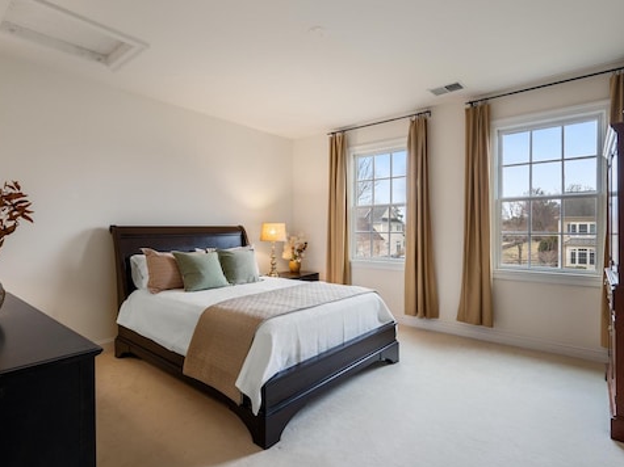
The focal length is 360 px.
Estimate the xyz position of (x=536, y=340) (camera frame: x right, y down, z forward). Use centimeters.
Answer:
(226, 107, 366)

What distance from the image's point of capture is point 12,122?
3017 mm

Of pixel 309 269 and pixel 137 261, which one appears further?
pixel 309 269

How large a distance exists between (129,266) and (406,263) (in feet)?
10.2

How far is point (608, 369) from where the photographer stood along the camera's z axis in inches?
108

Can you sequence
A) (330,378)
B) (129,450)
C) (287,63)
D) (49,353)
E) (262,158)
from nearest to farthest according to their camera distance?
(49,353) < (129,450) < (330,378) < (287,63) < (262,158)

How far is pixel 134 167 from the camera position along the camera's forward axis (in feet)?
12.5

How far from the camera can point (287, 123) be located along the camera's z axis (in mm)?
4896

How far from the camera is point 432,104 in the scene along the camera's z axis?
4190mm

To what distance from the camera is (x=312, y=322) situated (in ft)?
8.28

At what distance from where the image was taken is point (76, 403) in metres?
1.20

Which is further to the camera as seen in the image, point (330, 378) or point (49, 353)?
point (330, 378)

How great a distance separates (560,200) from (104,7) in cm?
424

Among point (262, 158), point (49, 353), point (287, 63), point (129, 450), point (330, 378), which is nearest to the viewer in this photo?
point (49, 353)

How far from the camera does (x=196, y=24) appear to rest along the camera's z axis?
97.9 inches

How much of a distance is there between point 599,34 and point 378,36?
1.68m

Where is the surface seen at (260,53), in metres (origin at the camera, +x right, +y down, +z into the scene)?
(-0.43, -1.52, 2.91)

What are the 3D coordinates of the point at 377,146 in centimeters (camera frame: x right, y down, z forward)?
(89, -120, 482)

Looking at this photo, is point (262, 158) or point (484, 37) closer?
point (484, 37)

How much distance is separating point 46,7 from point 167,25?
29.0 inches

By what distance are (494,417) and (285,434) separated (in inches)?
53.9

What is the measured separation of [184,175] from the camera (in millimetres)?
4258

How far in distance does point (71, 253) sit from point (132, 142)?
129 centimetres
